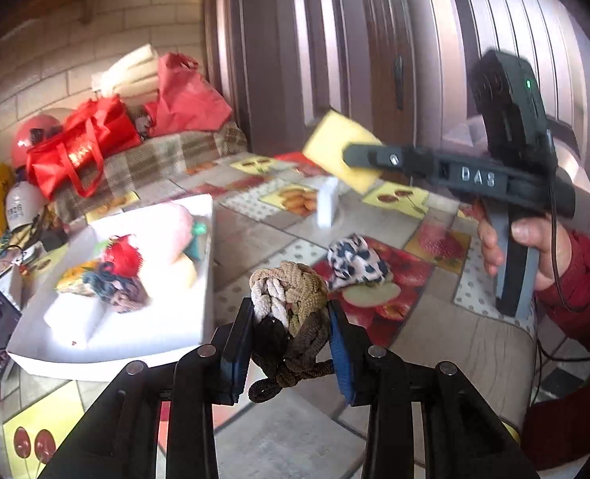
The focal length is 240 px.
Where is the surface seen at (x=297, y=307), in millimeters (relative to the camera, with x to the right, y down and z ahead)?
(1, 30, 105)

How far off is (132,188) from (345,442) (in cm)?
84.7

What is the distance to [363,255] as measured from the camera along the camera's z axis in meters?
0.23

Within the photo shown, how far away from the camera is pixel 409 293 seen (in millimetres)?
227

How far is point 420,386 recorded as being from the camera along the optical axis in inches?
2.49

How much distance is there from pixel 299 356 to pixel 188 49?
1.34 m

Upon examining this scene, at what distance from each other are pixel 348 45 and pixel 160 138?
27.99 inches

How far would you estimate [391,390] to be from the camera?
2.27 inches

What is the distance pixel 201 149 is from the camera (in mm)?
763

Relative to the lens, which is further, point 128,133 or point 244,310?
point 128,133

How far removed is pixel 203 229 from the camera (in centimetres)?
25.4

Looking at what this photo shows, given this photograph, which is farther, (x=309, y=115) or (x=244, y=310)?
(x=309, y=115)

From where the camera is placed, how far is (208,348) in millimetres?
77

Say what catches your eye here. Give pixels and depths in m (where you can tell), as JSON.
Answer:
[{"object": "fruit-print worktop", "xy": [253, 226], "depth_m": 0.370}, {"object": "white tray", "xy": [197, 337]}]

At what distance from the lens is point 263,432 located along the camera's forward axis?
0.404ft

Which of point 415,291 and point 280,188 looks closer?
point 415,291

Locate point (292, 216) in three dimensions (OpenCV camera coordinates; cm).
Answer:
(-0.5, -3.7, 39.3)

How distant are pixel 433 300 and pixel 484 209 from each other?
0.11 metres
